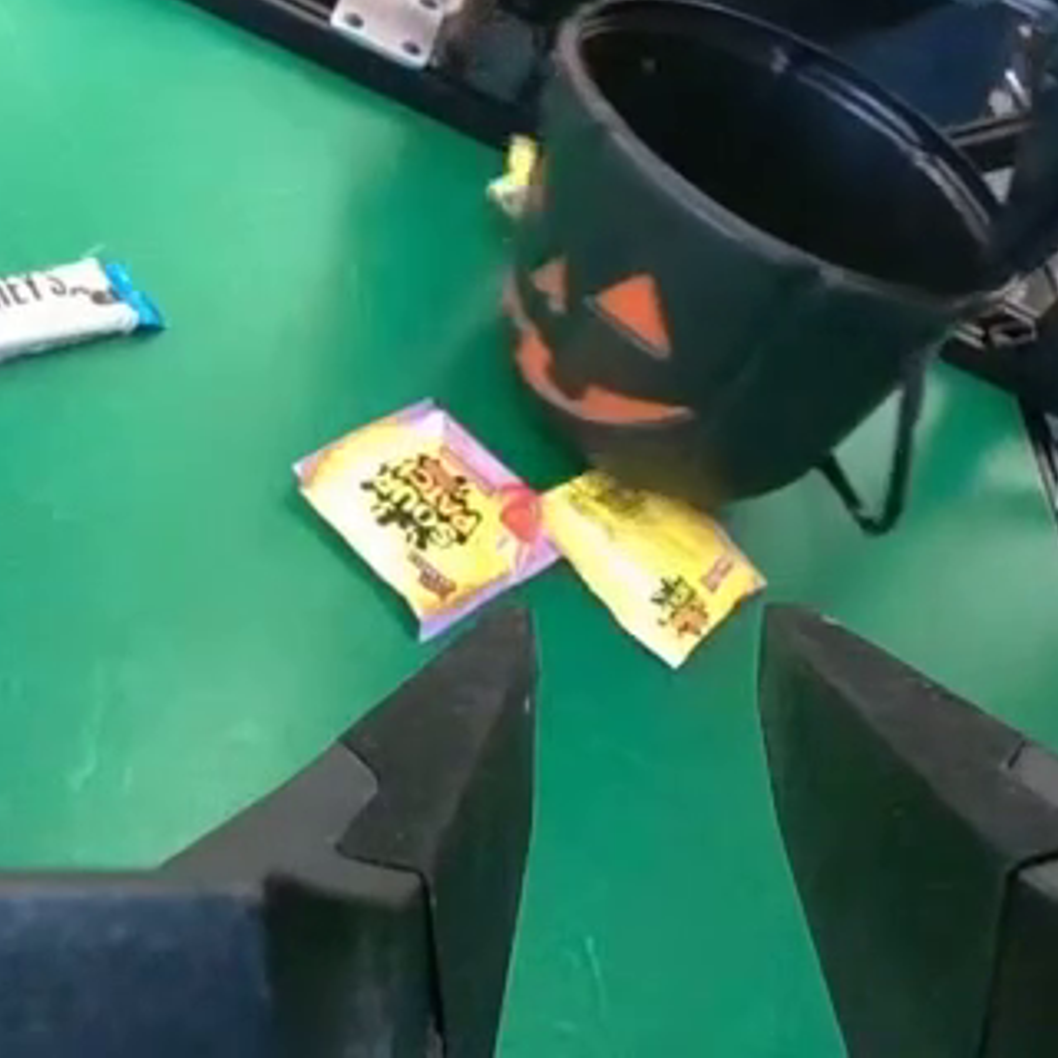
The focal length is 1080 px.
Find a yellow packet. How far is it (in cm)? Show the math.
Position in the image: (656, 557)
Opposite edges: (577, 478), (716, 624)
Size in the image = sqrt((716 - 577)**2 + (624 - 478)**2) = 202 px
Actual size ~ 7.6 cm
Depth = focal length * actual size / size in the image = 1080 * 7.6 / 202 = 40.6 cm
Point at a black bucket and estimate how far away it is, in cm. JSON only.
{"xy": [748, 269], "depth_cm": 32.2}
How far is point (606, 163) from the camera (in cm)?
33.0
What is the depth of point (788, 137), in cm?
44.3
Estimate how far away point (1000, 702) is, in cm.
45.4
